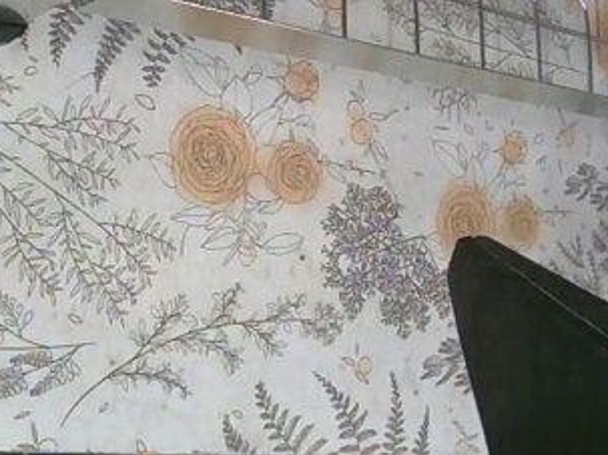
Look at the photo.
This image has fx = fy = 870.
<question>Estimate how far from the lens the spot at (65, 173) is.</question>
<answer>~29.9 centimetres.</answer>
<question>What distance is the spot at (199, 443) from the camera at?</question>
<answer>~33.2 centimetres.</answer>
<question>Is the spot at (103, 145) less than 23 centimetres away from where the picture was taken?</question>
<answer>No.</answer>
